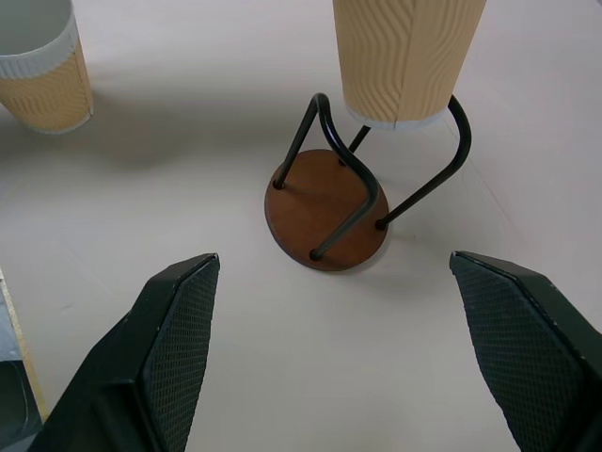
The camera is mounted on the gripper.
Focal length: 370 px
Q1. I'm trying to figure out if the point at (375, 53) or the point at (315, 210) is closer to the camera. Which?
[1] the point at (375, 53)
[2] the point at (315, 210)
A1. 1

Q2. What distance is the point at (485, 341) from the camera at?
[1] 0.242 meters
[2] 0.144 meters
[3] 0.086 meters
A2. 3

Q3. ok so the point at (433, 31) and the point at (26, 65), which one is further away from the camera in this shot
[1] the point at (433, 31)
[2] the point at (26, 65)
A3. 2

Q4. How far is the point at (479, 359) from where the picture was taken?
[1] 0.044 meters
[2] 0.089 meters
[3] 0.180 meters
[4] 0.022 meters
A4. 2

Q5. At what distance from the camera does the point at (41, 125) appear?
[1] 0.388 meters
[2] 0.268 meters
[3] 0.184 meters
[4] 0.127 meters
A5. 2

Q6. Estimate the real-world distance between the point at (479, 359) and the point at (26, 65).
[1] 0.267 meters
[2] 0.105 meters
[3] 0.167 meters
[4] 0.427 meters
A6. 1

